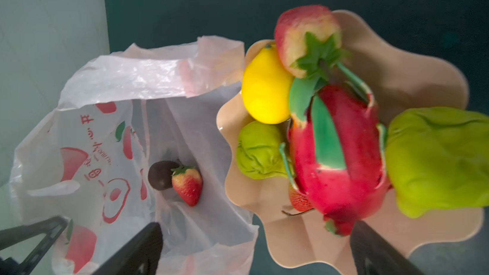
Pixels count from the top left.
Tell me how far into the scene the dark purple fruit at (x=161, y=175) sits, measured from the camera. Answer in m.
approximately 0.40 m

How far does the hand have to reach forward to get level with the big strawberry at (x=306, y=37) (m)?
approximately 0.09 m

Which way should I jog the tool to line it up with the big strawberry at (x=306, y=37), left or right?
right

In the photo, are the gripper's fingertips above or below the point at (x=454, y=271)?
above

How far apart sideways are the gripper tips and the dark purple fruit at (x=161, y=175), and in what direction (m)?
left by 0.18 m

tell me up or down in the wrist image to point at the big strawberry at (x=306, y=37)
up

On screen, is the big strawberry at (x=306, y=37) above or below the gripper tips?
above

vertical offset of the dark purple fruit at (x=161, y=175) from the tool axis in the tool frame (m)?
down by 0.18 m

